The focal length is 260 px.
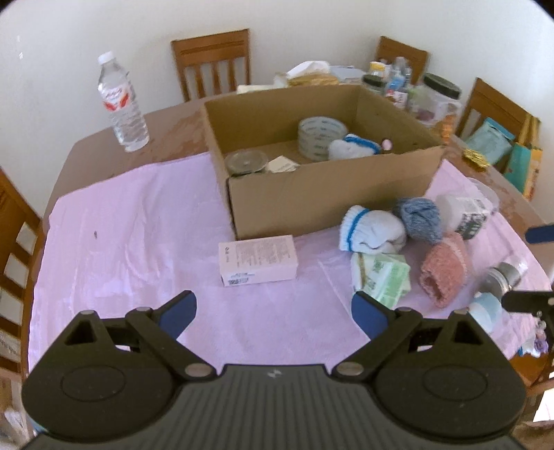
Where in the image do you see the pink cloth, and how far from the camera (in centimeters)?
[121, 225], 31.4 centimeters

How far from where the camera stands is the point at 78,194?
0.36 m

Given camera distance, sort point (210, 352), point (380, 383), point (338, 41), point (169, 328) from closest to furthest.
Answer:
point (380, 383) < point (169, 328) < point (210, 352) < point (338, 41)

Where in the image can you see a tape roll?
(320, 136)

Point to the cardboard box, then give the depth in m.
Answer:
(329, 194), 0.257 m

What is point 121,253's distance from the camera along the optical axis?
284 mm

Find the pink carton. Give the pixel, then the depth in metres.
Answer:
[258, 259], 0.250 metres

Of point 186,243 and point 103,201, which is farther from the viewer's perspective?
point 103,201

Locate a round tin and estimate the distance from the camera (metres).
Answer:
(246, 162), 0.281 metres

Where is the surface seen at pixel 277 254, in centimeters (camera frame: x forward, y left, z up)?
(25.4, -0.4, -2.1)

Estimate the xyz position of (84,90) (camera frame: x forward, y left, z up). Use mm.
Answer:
(848, 914, 690)

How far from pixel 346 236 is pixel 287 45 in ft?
4.26

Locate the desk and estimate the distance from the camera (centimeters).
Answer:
(87,145), 49.5 centimeters

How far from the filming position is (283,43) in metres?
1.08

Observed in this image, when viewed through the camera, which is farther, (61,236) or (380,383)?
(61,236)

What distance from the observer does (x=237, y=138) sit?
402 mm

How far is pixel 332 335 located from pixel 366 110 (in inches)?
14.87

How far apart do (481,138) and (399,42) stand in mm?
745

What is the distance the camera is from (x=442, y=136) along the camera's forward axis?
17.73 inches

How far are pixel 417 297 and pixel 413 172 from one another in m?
0.15

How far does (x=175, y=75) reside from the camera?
1022 millimetres

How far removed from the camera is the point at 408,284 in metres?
0.24

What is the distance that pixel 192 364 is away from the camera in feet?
0.20
